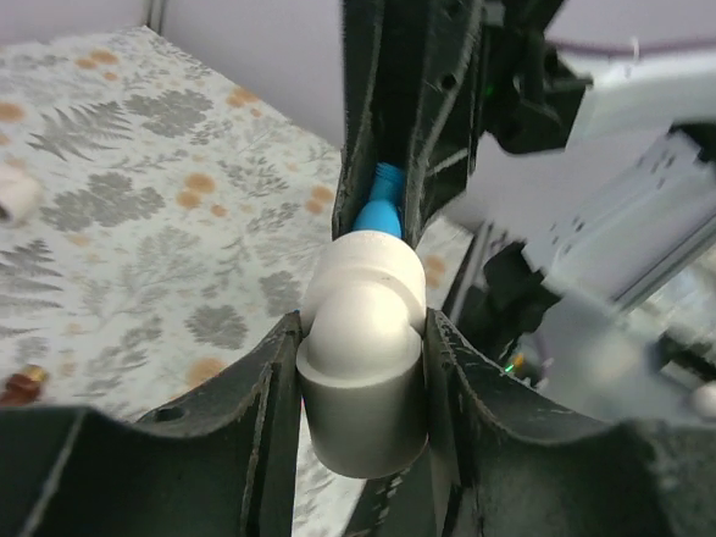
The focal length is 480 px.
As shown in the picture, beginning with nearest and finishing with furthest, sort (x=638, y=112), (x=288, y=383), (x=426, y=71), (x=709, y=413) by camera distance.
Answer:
1. (x=288, y=383)
2. (x=426, y=71)
3. (x=638, y=112)
4. (x=709, y=413)

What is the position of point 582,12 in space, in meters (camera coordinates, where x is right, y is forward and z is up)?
(0.321, 0.662, 0.366)

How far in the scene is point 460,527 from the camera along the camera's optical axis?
4.01 inches

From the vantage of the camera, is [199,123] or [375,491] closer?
[375,491]

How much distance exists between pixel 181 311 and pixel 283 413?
1.360 feet

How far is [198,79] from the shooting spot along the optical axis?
0.815m

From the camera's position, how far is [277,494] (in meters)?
0.109

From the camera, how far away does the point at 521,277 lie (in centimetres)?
53.8

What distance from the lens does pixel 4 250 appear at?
0.463 meters

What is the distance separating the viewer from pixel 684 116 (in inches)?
15.36

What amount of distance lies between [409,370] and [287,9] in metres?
0.835

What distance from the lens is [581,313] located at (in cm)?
79.8

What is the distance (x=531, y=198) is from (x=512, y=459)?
834 millimetres

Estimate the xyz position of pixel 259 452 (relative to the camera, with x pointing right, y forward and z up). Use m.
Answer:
(-0.019, 0.092, -0.035)

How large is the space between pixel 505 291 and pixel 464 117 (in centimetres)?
34.9

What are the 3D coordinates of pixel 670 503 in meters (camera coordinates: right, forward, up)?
(0.026, 0.038, -0.019)

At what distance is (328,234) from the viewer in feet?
2.211

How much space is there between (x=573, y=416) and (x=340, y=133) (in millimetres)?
838

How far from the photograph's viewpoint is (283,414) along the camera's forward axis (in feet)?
0.378

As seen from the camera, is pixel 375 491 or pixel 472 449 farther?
pixel 375 491

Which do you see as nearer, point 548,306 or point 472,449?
point 472,449

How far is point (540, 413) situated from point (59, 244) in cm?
53.3

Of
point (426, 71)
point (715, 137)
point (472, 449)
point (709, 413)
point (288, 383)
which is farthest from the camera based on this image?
point (709, 413)
